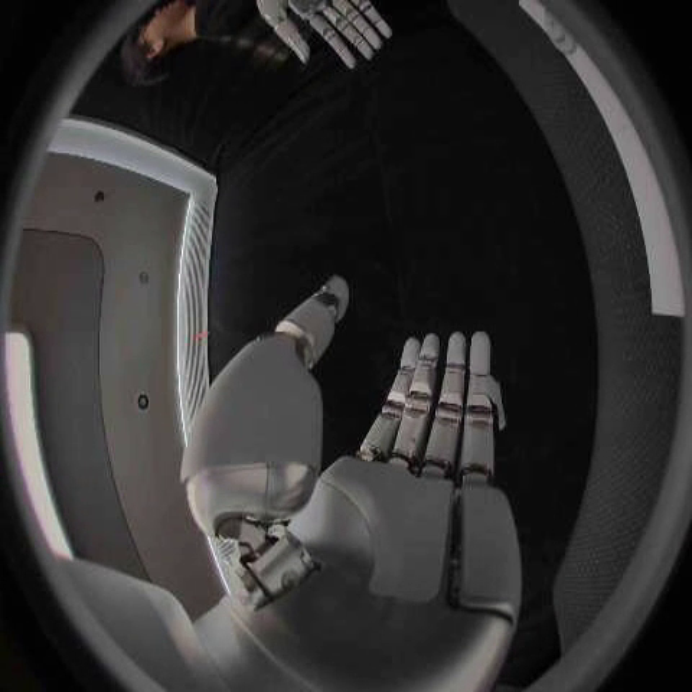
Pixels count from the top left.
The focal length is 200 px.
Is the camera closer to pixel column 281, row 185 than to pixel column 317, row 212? no
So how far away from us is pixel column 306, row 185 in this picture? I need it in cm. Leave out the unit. 84.4
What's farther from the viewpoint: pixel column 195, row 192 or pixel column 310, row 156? pixel column 195, row 192
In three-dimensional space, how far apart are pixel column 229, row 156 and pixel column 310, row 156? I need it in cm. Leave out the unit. 110.8
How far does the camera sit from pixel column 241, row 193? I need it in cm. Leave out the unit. 114.2
